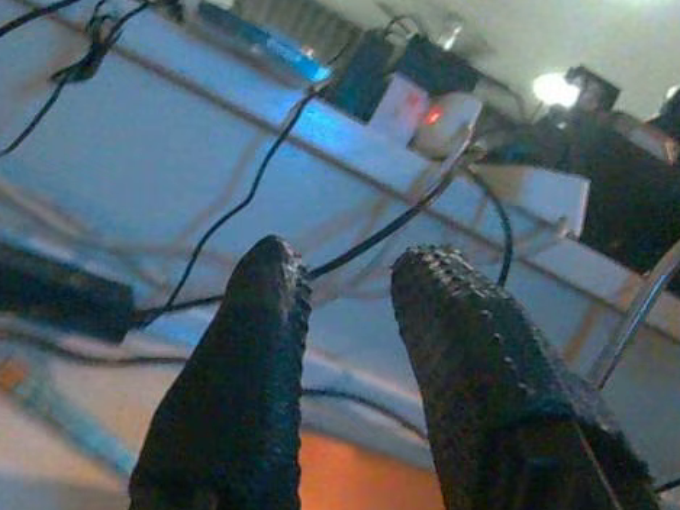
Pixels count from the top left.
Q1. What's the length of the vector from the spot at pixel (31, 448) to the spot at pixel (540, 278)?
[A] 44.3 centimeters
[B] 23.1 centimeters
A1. A

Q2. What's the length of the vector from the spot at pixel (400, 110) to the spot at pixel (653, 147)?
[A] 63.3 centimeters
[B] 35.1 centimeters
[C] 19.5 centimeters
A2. B

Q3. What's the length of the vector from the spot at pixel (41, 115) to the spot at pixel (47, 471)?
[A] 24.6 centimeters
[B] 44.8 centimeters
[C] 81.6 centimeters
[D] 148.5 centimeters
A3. A

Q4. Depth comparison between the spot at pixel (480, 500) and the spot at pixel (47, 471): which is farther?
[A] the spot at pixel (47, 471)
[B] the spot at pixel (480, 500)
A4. A

